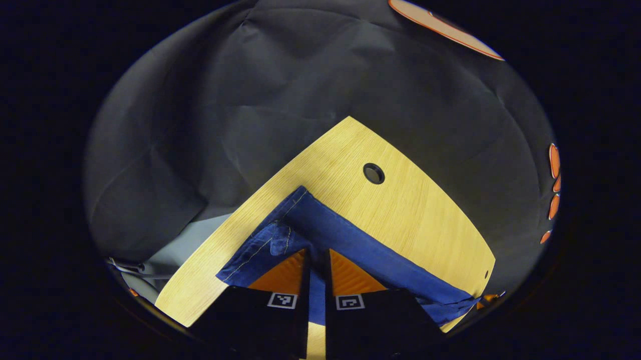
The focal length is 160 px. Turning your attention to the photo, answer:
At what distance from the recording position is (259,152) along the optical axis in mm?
582

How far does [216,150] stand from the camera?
0.521m

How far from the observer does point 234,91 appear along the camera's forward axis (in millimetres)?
350

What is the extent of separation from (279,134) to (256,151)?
13.2 centimetres

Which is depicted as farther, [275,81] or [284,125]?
[284,125]

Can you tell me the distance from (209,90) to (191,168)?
356mm

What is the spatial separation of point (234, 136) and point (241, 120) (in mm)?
85

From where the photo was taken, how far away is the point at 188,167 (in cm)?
46.4

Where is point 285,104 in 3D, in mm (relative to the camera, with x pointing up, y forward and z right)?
(267, 418, -101)

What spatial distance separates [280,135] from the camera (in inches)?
20.51

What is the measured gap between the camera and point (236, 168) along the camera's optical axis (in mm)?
645

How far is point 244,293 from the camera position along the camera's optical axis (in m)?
0.069

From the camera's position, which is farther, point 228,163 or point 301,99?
point 228,163

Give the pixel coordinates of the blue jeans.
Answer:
[350, 245]

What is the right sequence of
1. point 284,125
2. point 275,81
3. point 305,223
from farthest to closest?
1. point 284,125
2. point 275,81
3. point 305,223

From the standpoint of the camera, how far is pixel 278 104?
0.417 meters

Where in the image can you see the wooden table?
(415, 210)

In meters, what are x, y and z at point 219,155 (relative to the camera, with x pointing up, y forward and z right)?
(0.130, 0.547, -0.405)

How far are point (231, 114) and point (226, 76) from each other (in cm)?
15.9
